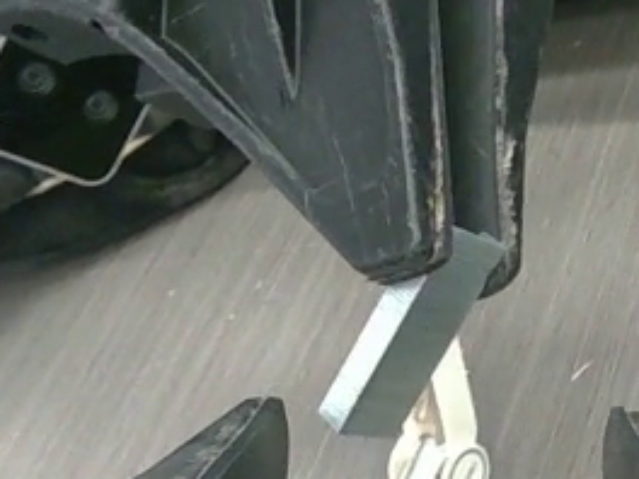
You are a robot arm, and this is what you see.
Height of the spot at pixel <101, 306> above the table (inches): 0.0
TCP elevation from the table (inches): 6.8
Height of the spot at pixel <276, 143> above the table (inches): 8.3
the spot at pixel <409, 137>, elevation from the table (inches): 8.3
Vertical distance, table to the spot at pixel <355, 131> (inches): 8.3
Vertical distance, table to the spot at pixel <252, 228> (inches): 0.0
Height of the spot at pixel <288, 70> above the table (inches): 8.5
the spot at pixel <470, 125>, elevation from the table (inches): 7.7
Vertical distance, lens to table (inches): 11.2
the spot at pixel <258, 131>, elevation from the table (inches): 8.3
